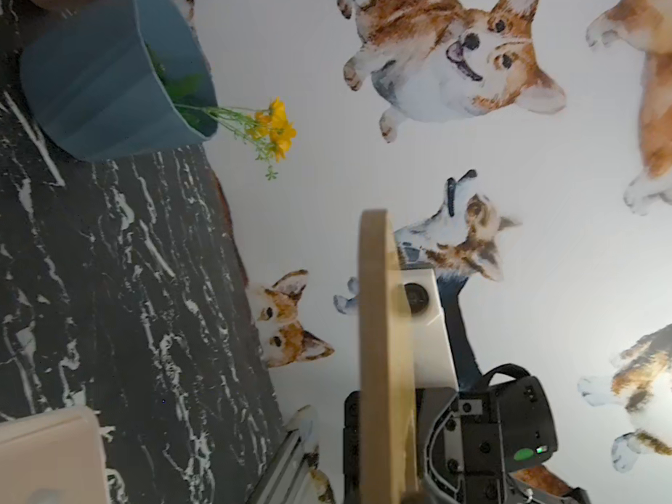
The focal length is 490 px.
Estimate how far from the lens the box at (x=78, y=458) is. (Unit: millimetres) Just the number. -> 268
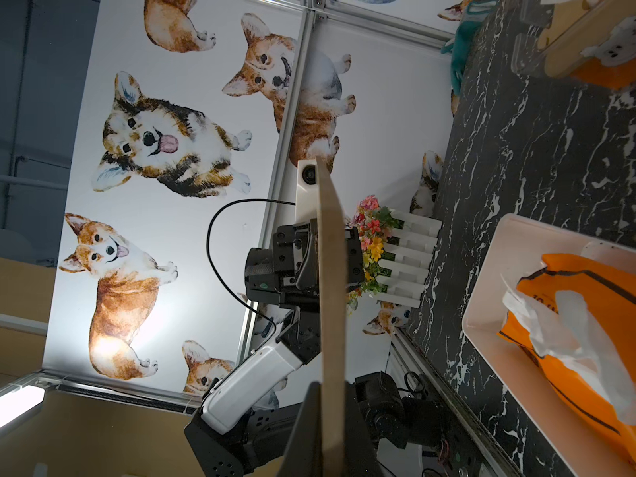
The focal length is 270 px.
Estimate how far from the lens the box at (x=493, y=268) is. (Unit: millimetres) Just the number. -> 276
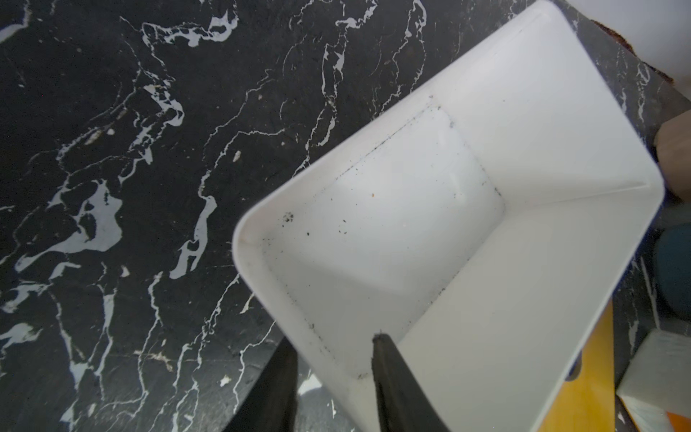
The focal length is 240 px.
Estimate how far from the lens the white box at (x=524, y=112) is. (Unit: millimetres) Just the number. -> 176
